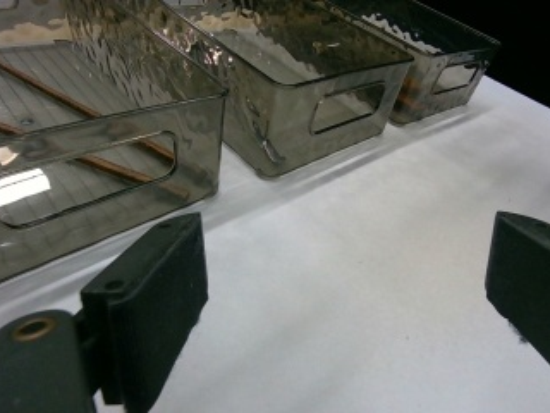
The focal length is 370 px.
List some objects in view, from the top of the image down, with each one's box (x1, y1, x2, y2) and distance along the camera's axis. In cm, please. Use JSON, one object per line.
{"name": "transparent gray plastic bin", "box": [122, 0, 412, 179], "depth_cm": 23.5}
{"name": "transparent gray plastic bin", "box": [313, 0, 500, 126], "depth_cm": 36.0}

